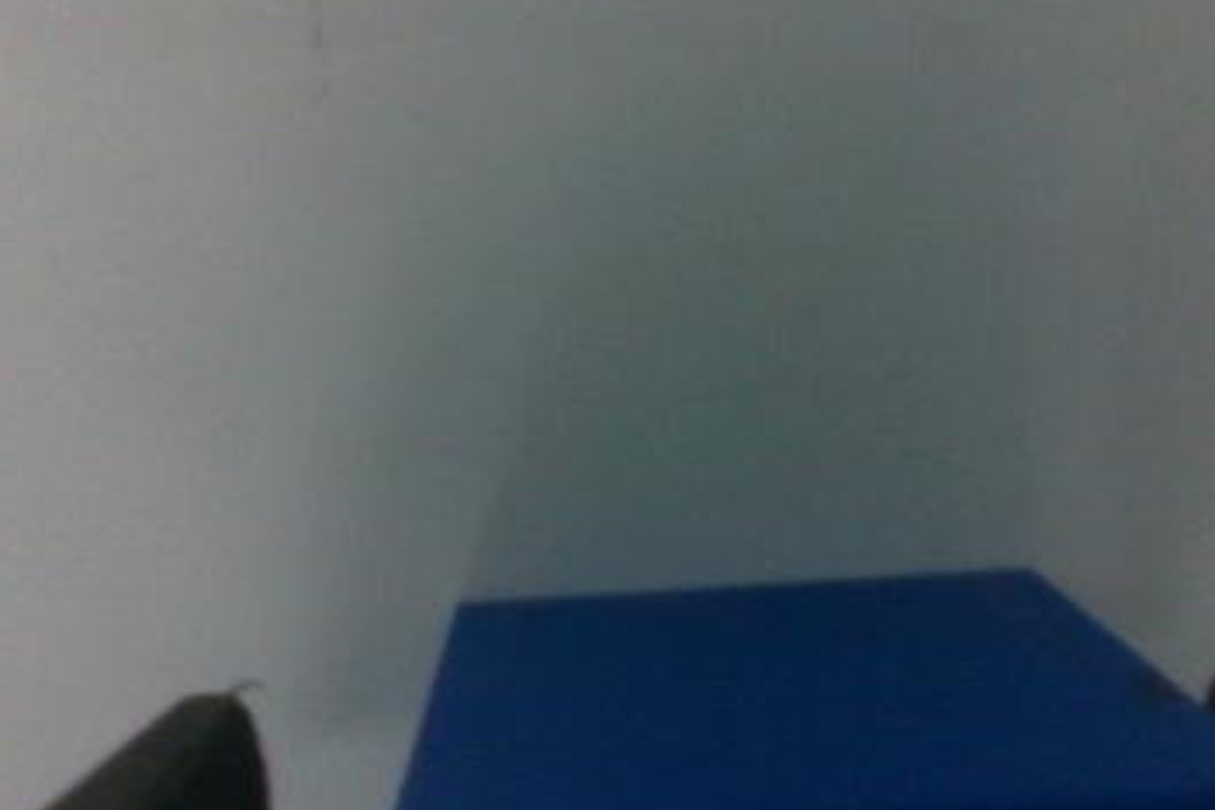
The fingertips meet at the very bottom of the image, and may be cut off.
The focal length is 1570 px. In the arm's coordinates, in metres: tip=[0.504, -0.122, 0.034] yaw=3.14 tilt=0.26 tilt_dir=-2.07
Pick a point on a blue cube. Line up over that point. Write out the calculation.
Blue cube: at (839, 790)
Where the gripper would land: (732, 803)
Gap right in the image ≈ 0.004 m
Gap up in the image ≈ 0.008 m
Image right, in the arm's axes = (cos(yaw), sin(yaw)) = (cos(3.14), sin(3.14)) = (-1.000, 0.002)
Image up, in the arm's axes = (-sin(yaw), cos(yaw)) = (-0.002, -1.000)
Move = gap right * image right + gap up * image up = 0.004 * (-1.000, 0.002) + 0.008 * (-0.002, -1.000) = (-0.004, -0.008) m
Goal = tip + move = (0.504, -0.122) + (-0.004, -0.008) = (0.500, -0.130) m
Distance to move = sqrt((-0.004)^2 + (-0.008)^2) = 0.009 m
Lined up to begin with (within 0.02 m)? 0.009 < 0.02, so yes
